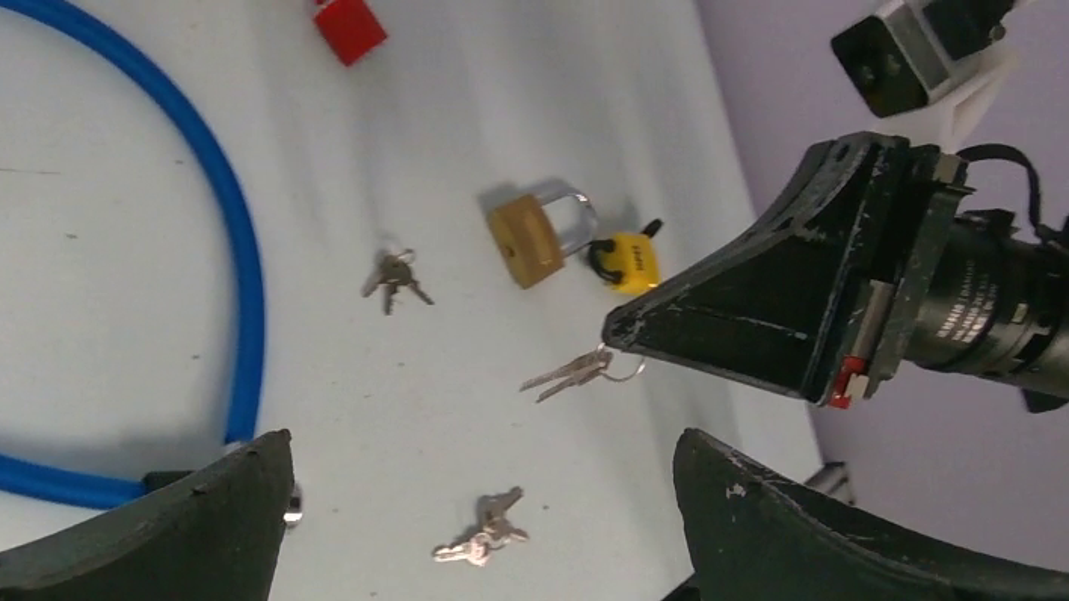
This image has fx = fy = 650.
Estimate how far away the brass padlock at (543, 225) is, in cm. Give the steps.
Physical size: about 5.4 cm
Opposite edges: (527, 193), (563, 263)
Size in the image = sqrt((563 - 527)^2 + (263 - 193)^2) = 79 px
Distance from the camera = focal length * physical size / size in the image = 650 * 5.4 / 79 = 44.4 cm
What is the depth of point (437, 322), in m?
0.38
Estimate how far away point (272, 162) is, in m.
0.33
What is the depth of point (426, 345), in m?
0.37
